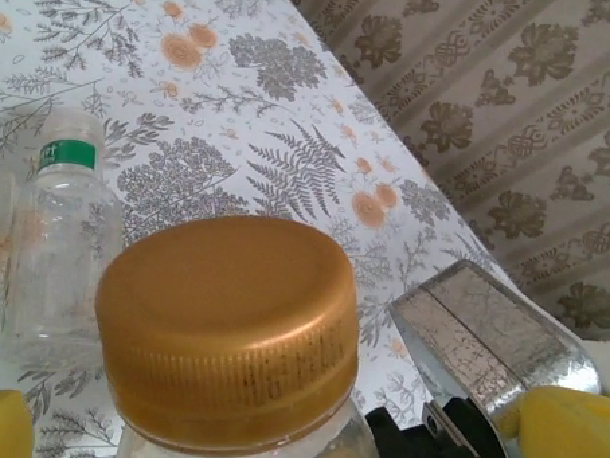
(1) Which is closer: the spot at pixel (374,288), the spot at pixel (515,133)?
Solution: The spot at pixel (374,288)
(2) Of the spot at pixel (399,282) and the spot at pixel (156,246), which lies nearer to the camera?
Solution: The spot at pixel (156,246)
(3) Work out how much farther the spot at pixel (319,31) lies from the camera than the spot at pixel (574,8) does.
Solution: Approx. 17.2 cm
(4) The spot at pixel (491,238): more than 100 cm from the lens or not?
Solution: No
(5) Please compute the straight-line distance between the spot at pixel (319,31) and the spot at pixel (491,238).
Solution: Approx. 36.0 cm
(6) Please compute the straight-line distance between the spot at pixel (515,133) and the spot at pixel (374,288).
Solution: Approx. 28.2 cm
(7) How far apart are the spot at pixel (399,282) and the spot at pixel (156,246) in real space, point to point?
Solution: Approx. 44.5 cm
